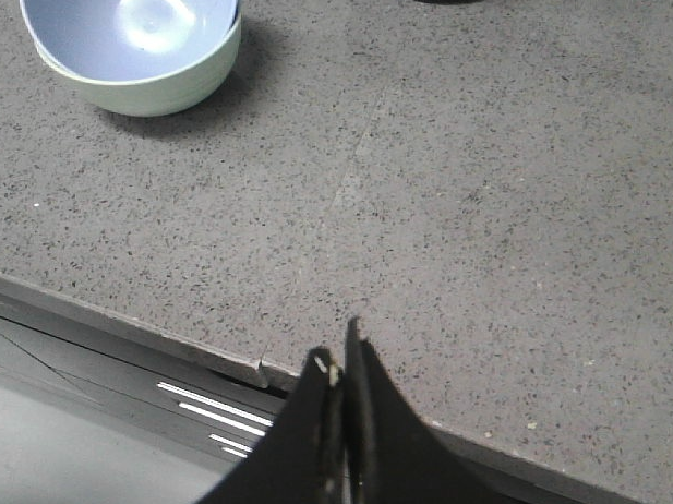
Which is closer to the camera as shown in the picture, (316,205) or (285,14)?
(316,205)

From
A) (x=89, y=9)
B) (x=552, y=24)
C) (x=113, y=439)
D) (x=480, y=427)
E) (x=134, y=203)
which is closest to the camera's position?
(x=480, y=427)

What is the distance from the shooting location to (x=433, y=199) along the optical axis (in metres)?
0.339

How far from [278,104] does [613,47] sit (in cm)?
25.7

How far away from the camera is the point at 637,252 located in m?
0.318

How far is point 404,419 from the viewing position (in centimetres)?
8.3

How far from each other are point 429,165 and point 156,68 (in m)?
0.209

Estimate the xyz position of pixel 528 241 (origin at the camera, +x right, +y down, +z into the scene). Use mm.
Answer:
(115, -6, 323)

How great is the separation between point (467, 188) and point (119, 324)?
22.6 cm

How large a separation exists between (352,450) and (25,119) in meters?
0.382

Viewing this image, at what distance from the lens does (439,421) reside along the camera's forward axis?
27.1cm

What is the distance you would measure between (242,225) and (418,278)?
4.41 inches

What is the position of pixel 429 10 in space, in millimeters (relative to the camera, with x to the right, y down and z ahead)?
(75, -195, 433)

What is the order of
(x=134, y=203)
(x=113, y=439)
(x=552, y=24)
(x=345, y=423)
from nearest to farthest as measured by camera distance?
(x=345, y=423) → (x=134, y=203) → (x=552, y=24) → (x=113, y=439)

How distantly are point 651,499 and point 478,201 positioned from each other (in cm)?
17.8

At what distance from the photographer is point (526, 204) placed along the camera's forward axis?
33.6cm

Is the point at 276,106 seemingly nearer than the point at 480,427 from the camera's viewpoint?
No

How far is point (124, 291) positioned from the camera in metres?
0.309

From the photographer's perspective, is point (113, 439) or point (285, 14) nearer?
point (285, 14)

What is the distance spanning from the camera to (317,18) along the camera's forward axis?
16.94 inches

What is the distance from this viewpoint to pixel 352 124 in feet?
1.219

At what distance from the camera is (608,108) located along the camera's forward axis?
14.80 inches

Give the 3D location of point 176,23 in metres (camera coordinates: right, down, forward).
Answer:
(-0.119, -0.170, 0.398)
